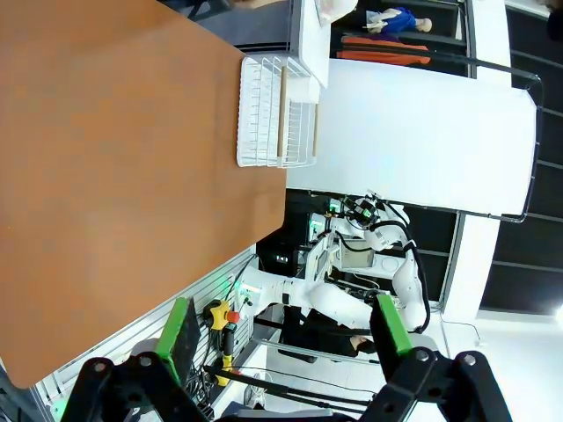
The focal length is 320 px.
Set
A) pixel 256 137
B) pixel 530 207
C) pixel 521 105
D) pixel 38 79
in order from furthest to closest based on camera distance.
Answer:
pixel 530 207
pixel 521 105
pixel 256 137
pixel 38 79

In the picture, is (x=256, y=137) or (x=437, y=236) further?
(x=437, y=236)

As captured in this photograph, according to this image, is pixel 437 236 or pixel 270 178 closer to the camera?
pixel 270 178

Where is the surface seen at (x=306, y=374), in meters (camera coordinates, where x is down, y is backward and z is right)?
(1.660, -3.069, 0.269)

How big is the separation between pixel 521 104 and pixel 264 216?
1793 mm

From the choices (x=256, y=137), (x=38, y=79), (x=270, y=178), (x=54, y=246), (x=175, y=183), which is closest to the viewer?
(x=38, y=79)

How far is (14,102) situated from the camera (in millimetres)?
265

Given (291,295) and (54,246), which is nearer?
(54,246)

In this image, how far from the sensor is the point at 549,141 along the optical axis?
3.273 meters

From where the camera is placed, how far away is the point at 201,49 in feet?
2.031

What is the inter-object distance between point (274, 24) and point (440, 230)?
11.302ft

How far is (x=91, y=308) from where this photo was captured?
42.9 centimetres

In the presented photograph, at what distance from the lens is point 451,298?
403.8 cm

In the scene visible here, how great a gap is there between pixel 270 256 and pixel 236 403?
1.710 metres

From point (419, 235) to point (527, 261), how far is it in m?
1.816

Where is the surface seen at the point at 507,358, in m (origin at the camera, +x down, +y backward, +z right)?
(1.863, -3.133, 2.961)

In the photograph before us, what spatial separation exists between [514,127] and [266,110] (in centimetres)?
164.9

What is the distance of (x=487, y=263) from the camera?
3791 millimetres

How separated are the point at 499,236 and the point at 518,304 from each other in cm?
123.1

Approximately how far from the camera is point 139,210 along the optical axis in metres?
0.526

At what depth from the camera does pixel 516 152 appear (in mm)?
1616

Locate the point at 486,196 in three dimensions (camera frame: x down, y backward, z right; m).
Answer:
(-0.124, -1.741, 1.312)

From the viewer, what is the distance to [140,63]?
0.463m
